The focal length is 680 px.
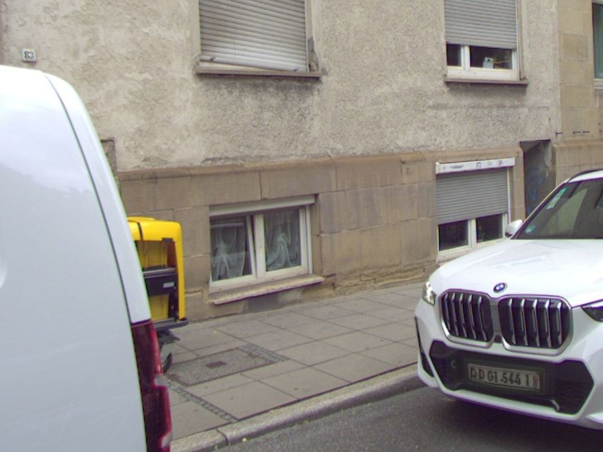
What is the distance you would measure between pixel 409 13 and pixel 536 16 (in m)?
2.96

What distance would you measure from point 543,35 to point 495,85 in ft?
5.13

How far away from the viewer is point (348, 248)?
810 cm

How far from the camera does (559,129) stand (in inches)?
431

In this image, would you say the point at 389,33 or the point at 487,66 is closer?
the point at 389,33

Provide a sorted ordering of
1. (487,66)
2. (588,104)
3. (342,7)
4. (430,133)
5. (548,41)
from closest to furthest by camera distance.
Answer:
(342,7)
(430,133)
(487,66)
(548,41)
(588,104)

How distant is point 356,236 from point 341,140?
3.68ft

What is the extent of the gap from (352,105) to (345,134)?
360mm

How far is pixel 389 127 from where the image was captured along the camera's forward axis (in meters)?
8.53

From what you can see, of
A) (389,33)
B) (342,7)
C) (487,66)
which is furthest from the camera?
(487,66)

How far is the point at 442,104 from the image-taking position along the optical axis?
911 centimetres

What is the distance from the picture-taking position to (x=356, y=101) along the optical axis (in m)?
8.17

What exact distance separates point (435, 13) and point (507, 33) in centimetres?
179

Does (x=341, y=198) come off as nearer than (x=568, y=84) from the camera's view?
Yes

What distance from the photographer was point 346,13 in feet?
26.1

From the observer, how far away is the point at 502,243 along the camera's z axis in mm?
4927

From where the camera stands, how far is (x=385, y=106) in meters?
8.49

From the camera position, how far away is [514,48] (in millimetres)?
10345

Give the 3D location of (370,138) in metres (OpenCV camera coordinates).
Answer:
(0.89, -1.04, 8.36)

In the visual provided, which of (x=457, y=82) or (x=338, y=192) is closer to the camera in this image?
(x=338, y=192)

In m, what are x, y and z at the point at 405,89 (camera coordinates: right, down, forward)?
(1.37, -1.70, 8.64)

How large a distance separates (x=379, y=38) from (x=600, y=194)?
11.5 feet

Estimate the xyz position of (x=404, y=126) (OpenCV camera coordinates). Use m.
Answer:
(1.36, -1.24, 8.71)
